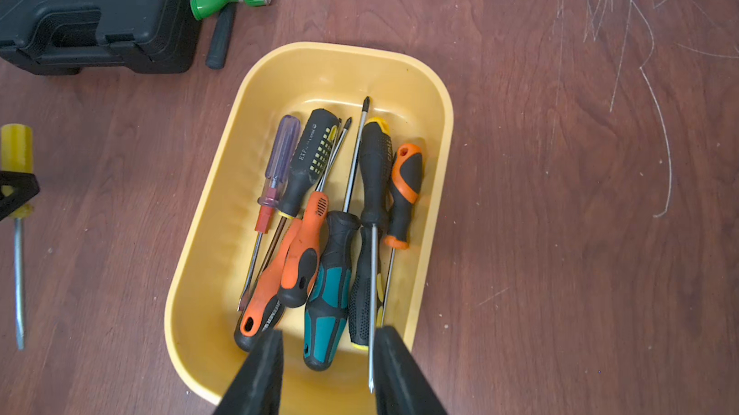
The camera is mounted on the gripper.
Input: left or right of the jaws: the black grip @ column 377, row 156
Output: right
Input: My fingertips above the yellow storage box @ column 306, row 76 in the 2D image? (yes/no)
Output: No.
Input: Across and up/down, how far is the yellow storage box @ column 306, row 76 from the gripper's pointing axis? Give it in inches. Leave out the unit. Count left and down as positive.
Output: 0.9, -1.4
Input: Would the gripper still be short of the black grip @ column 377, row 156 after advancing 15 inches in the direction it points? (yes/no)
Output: No.
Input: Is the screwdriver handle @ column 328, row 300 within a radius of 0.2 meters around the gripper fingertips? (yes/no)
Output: Yes.
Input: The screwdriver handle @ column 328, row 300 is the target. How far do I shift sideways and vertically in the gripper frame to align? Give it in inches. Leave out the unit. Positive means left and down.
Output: 0.1, 3.6
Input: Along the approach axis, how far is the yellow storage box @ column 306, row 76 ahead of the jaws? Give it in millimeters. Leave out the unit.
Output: 219
